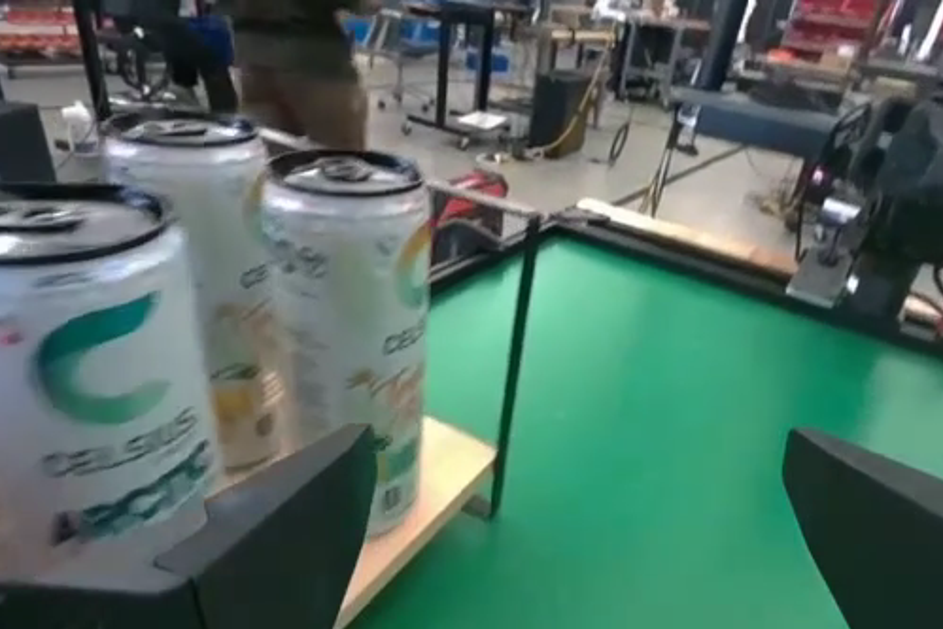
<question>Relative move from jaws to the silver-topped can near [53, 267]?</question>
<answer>Left by 11.3 centimeters, up by 2.7 centimeters and forward by 3.3 centimeters.</answer>
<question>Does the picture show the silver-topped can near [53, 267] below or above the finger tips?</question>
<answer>Above.</answer>
